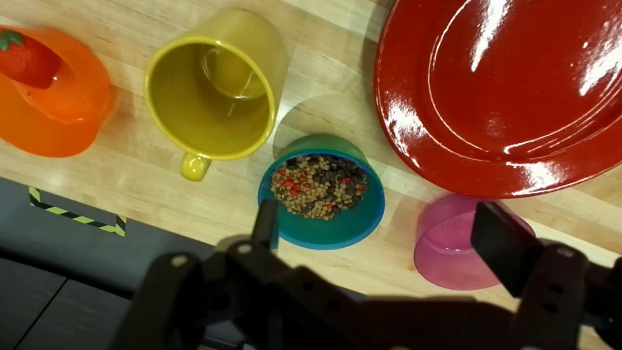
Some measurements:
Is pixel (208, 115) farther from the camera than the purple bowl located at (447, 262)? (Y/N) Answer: N
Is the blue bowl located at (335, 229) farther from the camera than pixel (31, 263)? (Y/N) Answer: N
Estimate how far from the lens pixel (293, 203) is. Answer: Roughly 37.3 cm
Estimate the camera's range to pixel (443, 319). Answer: Roughly 8.8 cm
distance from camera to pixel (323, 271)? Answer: Roughly 47.1 cm
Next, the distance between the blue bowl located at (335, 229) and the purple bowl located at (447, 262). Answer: Roughly 15.7 cm
